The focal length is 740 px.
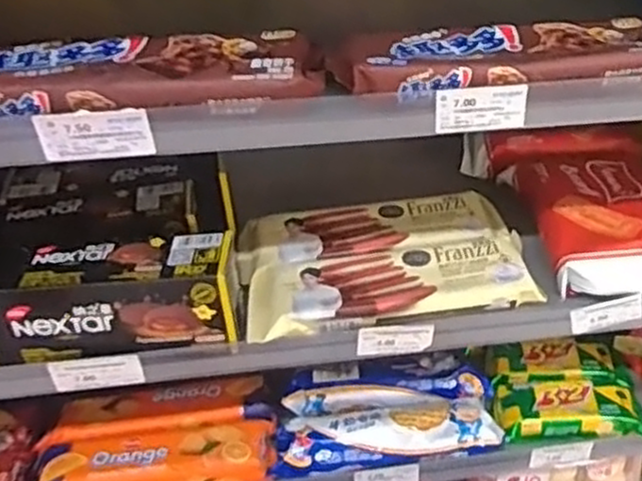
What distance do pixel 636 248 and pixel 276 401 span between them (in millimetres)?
320

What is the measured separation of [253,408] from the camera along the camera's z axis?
0.64 m

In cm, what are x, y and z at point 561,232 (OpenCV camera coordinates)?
(17.8, -0.6, 52.5)

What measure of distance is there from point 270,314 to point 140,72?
183mm

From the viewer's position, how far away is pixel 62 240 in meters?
0.54

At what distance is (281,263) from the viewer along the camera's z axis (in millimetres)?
566

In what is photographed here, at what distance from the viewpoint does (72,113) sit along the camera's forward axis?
16.25 inches

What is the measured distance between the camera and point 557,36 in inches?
17.20

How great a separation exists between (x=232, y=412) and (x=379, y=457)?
0.13 meters

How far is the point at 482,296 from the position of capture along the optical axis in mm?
519

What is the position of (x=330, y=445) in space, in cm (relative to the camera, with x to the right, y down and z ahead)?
(1.1, 16.1, 59.2)

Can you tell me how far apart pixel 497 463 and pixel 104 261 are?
1.131 ft

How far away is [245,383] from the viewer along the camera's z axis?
0.66 metres

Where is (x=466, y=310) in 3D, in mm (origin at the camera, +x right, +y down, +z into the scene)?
(105, 50, 519)

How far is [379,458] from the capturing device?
1.947ft

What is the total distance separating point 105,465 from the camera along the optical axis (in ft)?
1.99

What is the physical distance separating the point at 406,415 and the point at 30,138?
1.154 ft
